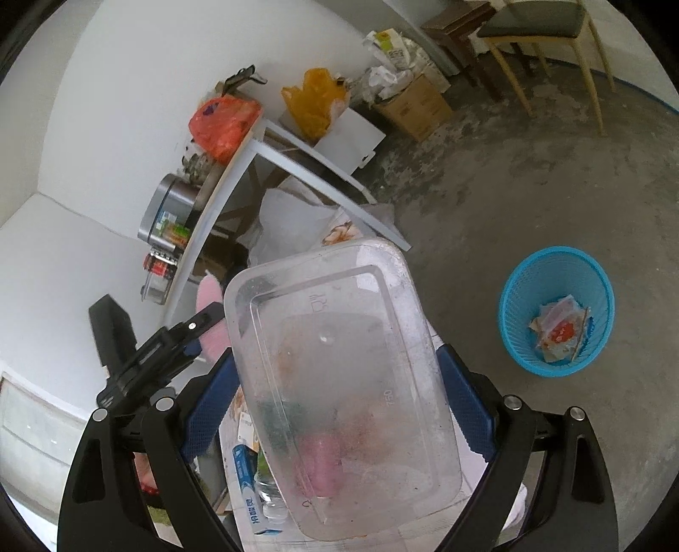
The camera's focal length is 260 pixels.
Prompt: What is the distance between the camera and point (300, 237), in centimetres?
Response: 138.8 cm from the camera.

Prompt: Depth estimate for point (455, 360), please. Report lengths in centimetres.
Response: Roughly 8.9 cm.

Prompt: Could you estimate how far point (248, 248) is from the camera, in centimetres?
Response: I'd say 142.8 cm.

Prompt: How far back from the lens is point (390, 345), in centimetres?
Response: I'd estimate 9.0 cm.

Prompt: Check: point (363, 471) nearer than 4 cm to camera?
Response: no

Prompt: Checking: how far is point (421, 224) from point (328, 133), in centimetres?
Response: I get 81.5 cm.

